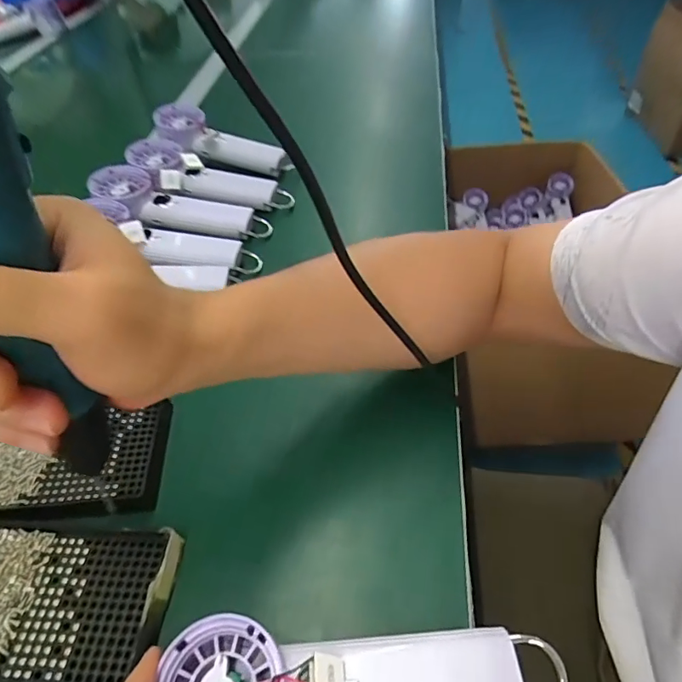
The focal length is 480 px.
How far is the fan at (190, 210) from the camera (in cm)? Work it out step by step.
Edge pixels: (90, 174), (266, 238)
Physical size ≈ 20.8 cm
Size in pixels = √((266 - 90)² + (238 - 174)²) = 187 px
Distance = focal length · physical size / size in pixels = 480 · 20.8 / 187 = 53.4 cm
